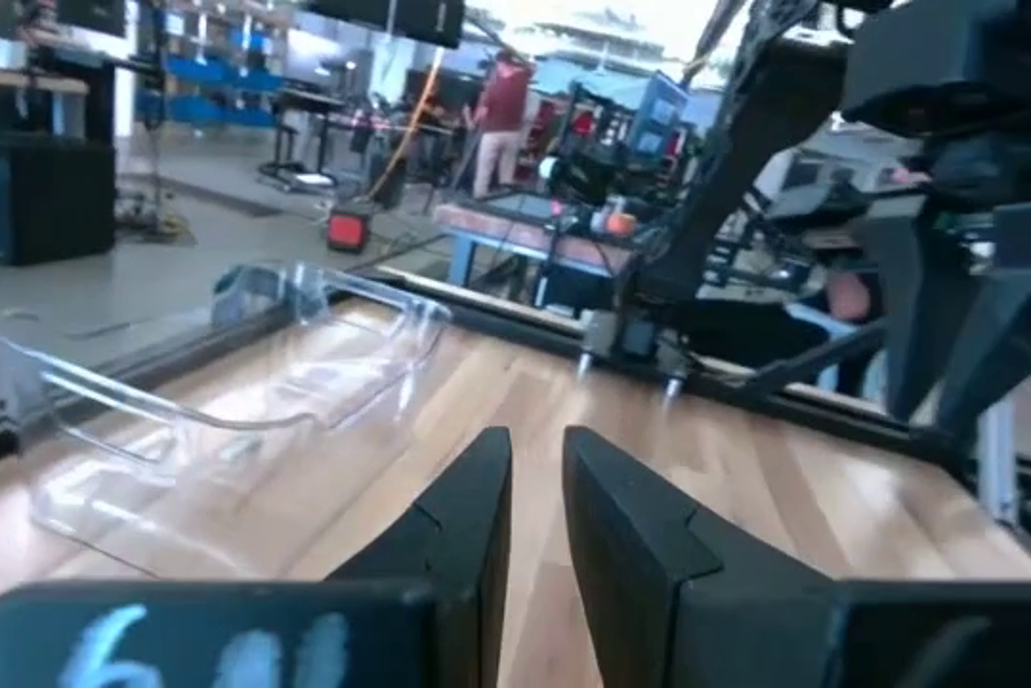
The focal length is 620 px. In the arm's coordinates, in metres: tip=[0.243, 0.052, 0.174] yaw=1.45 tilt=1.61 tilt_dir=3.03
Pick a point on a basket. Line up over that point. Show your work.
Basket: pixel (199, 471)
Where the gripper would land: below the picture
Gap right in the picture ≈ -0.159 m
Gap up in the picture ≈ 0.256 m
Picture right, in the arm's axes = (cos(yaw), sin(yaw)) = (cos(1.45), sin(1.45)) = (0.121, 0.993)
Picture up, in the arm's axes = (-sin(yaw), cos(yaw)) = (-0.993, 0.121)
Move = gap right × picture right + gap up × picture up = -0.159 × (0.121, 0.993) + 0.256 × (-0.993, 0.121) = (-0.273, -0.127) m
Goal = tip + move = (0.243, 0.052) + (-0.273, -0.127) = (-0.030, -0.075) m
Length of the move = √((-0.273)² + (-0.127)²) = 0.301 m
Lined up before the move (within 0.02 m)? 0.301 ≥ 0.02, so no
